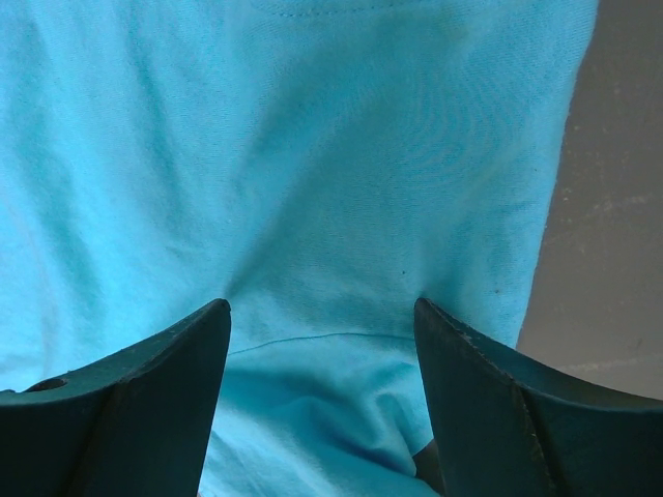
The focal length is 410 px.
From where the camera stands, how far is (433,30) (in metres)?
0.11

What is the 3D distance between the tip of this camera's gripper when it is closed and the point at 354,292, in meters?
0.01

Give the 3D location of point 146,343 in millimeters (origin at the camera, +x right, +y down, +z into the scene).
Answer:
(-46, 23, 100)

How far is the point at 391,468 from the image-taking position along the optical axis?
0.552 feet

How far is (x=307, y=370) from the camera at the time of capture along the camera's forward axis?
0.556ft

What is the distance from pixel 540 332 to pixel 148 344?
13.0cm

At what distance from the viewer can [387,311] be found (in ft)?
0.50

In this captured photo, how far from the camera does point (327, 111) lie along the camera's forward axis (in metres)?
0.13

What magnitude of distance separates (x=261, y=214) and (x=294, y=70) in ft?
0.17

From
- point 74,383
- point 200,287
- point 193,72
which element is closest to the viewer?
point 74,383

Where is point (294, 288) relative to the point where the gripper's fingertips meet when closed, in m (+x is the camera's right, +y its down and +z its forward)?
(-0.010, -0.006, 0.006)

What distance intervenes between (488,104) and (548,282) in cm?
6.4

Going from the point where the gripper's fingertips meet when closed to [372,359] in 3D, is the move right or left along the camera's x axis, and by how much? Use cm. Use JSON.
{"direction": "right", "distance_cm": 2.0}

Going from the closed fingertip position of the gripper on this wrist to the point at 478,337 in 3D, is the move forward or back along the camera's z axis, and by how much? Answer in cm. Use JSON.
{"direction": "back", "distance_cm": 4.3}

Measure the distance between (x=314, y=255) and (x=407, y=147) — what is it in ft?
0.17

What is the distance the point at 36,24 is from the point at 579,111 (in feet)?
0.60

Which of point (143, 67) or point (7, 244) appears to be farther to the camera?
point (7, 244)

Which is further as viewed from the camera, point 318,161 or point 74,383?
point 318,161

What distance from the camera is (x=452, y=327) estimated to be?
0.11 m

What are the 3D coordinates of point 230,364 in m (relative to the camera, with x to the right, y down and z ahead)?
(-0.044, 0.050, 0.178)

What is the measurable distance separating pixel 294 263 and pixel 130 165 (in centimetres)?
7.4

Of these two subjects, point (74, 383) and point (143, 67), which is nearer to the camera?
point (74, 383)

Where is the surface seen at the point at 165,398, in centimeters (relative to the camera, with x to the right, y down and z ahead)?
(-3.7, 3.2, 8.9)

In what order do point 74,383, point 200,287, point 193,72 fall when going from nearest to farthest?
point 74,383 < point 193,72 < point 200,287

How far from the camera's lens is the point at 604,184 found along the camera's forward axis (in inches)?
4.84

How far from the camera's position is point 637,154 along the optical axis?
0.386ft

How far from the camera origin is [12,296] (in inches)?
7.85
